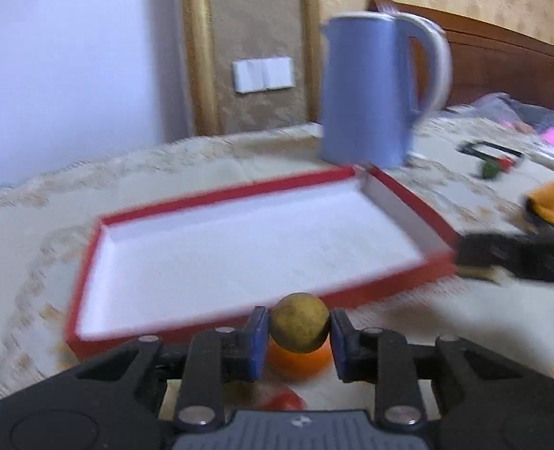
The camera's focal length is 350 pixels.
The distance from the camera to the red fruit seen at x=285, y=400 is 16.8 cm.
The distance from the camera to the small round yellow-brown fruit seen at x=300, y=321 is 13.2 cm.
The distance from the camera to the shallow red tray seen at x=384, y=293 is 24.9 cm.
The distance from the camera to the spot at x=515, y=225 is 33.1 cm.
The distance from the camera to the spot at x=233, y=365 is 9.5 cm.
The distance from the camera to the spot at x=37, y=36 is 68.1 cm.
